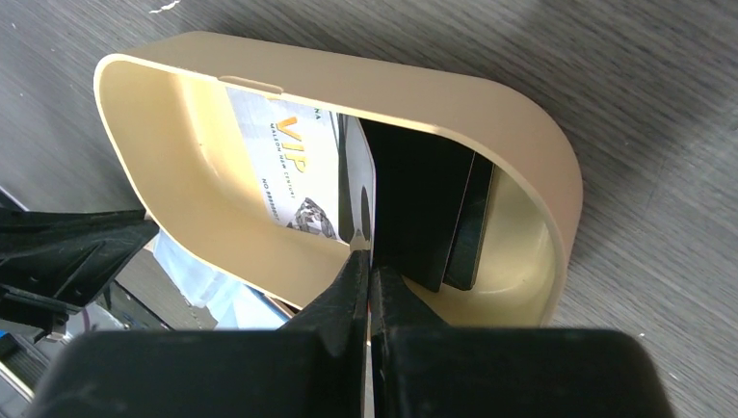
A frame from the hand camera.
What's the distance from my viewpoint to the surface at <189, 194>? The distance from the camera to the surface at <189, 194> is 0.213 meters.
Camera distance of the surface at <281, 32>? From the look of it, the surface at <281, 32> is 0.158 meters from the camera.
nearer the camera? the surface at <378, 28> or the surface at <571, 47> Between the surface at <378, 28> and the surface at <571, 47>, the lens is nearest to the surface at <571, 47>.
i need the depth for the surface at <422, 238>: The surface at <422, 238> sits 0.169 meters from the camera.
